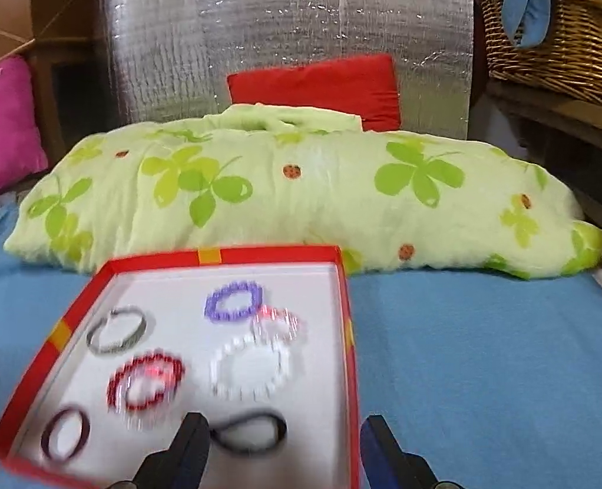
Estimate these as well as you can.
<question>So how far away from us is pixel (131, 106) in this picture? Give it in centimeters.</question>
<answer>About 93.3 centimeters.</answer>
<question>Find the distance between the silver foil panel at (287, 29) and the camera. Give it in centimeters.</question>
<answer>About 82.5 centimeters.</answer>
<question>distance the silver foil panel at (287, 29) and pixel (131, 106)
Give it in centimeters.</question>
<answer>About 48.7 centimeters.</answer>
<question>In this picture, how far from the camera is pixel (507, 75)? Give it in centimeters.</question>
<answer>About 58.5 centimeters.</answer>
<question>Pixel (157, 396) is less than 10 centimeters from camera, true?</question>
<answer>No.</answer>
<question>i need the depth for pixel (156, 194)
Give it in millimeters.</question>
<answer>About 397 millimeters.</answer>
